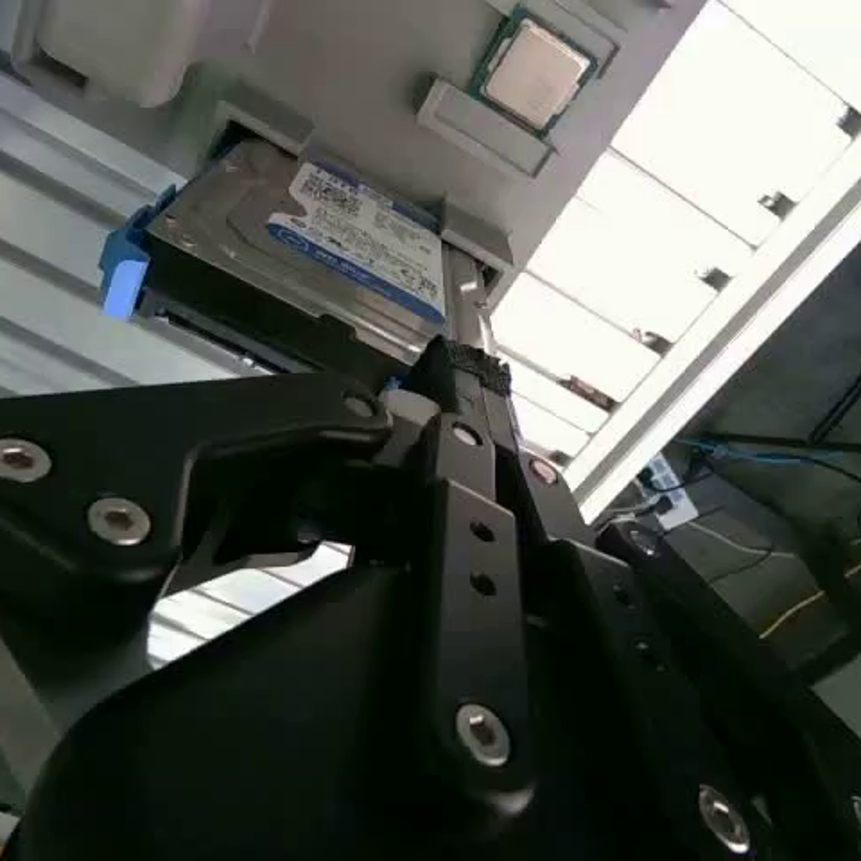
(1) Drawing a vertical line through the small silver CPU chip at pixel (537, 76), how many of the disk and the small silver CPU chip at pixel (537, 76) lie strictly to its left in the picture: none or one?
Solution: One
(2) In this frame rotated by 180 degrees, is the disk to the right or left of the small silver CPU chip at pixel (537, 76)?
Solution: Right
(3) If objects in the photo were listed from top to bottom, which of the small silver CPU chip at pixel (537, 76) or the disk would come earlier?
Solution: The small silver CPU chip
